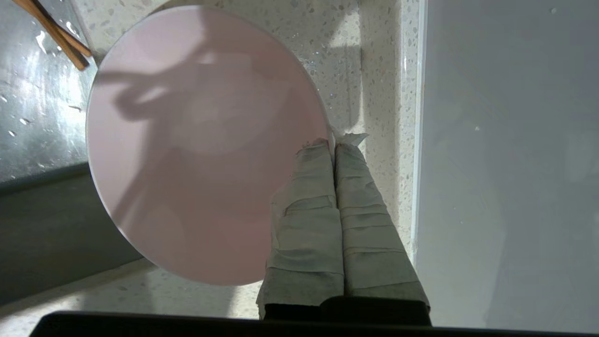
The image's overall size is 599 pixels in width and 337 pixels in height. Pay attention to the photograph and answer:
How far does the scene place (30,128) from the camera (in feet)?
1.058

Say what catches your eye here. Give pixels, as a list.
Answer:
- pink bowl (201, 140)

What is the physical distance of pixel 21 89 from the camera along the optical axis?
0.312 m

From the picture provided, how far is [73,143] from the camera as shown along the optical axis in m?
0.338

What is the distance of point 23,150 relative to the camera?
0.325 metres

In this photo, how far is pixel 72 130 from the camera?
33.4 cm

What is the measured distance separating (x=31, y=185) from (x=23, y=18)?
0.566 feet

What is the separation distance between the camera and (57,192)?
13.15 inches

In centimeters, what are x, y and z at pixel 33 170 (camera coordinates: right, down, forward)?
(-29.7, 0.1, 33.2)

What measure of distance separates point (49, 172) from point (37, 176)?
0.49 inches

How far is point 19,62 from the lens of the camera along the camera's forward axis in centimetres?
30.6

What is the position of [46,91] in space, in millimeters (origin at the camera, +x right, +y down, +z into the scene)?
(-272, -83, 319)

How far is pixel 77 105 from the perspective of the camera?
330 mm
